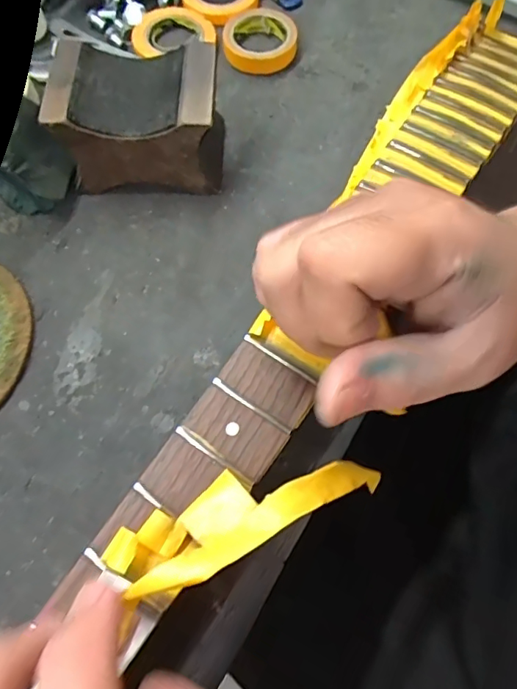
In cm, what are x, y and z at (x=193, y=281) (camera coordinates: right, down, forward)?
(-3.8, -3.7, 30.1)

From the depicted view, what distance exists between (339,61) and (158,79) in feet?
0.472

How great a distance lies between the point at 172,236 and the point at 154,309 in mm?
50

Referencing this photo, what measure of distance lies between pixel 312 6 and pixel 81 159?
8.91 inches

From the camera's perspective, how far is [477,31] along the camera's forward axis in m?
0.333

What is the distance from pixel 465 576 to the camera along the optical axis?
369 millimetres

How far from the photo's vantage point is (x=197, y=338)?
0.942 ft

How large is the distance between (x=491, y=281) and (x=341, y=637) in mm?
291

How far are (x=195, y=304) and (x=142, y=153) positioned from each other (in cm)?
9.1

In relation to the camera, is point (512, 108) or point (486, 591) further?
point (486, 591)

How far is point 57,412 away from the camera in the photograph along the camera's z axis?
0.891 ft

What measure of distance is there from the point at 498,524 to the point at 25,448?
0.323 meters

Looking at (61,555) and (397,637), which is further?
(397,637)

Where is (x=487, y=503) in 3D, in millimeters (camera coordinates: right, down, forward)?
(171, 119, 385)

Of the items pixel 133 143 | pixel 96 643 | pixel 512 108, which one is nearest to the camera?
pixel 96 643

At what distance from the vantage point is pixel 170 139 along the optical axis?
11.12 inches

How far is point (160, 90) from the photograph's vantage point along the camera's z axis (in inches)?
11.52

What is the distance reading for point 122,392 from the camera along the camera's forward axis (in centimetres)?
27.5

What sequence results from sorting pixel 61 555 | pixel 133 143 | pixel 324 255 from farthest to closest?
pixel 133 143 → pixel 61 555 → pixel 324 255

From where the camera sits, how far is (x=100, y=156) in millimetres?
294

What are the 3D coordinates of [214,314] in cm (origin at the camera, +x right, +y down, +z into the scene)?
(-2.5, -1.7, 29.2)

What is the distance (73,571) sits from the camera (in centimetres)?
21.2

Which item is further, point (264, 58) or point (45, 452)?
point (264, 58)
